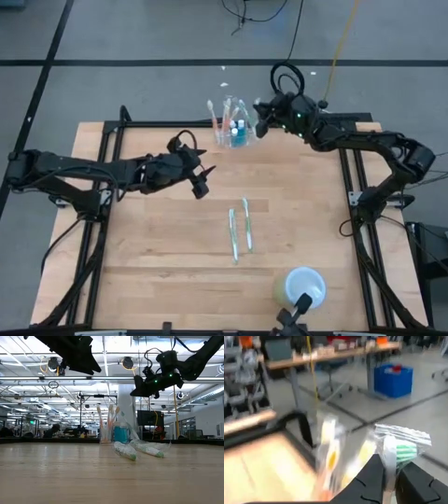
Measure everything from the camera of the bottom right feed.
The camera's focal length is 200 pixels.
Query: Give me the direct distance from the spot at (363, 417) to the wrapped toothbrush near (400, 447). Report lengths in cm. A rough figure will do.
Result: 243 cm
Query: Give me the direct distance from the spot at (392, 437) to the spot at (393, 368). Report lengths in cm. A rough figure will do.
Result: 321 cm
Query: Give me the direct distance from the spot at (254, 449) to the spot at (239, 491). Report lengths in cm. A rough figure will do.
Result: 15 cm
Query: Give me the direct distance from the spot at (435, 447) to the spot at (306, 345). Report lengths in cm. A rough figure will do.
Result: 194 cm
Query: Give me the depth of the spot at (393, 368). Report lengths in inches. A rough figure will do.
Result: 120 in
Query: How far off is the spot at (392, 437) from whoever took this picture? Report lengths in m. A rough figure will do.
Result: 0.09 m
